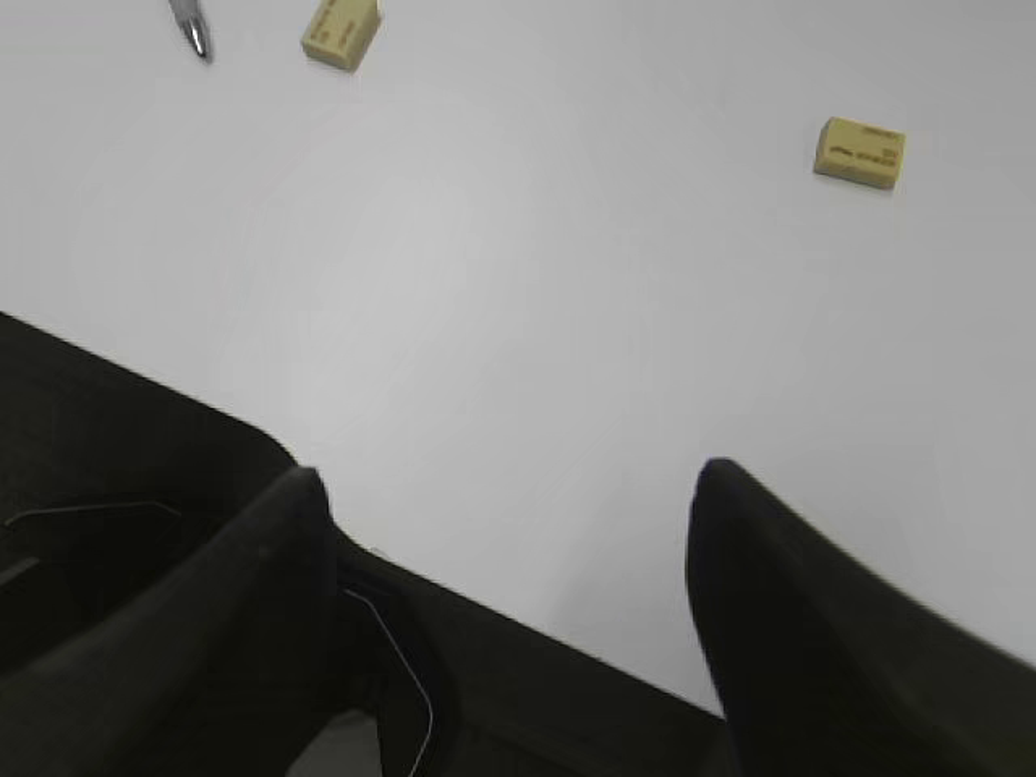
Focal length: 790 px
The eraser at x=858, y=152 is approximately 2.3 cm in width.
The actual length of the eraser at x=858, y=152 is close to 3.2 cm.
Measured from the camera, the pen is 34.2 cm away.
